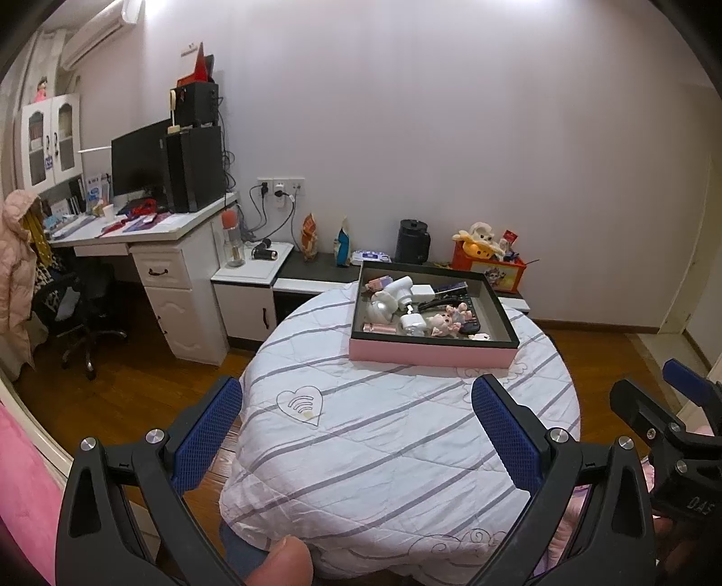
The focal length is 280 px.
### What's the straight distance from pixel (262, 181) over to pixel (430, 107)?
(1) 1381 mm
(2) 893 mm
(2) 893 mm

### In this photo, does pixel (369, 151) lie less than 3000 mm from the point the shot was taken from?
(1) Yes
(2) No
(1) Yes

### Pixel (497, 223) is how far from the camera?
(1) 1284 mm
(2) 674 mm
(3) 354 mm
(1) 1284 mm

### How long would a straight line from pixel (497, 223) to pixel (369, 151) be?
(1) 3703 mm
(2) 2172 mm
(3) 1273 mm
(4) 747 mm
(4) 747 mm

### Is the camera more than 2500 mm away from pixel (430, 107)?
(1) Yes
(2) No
(2) No

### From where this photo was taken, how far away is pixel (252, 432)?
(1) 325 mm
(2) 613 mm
(1) 325 mm

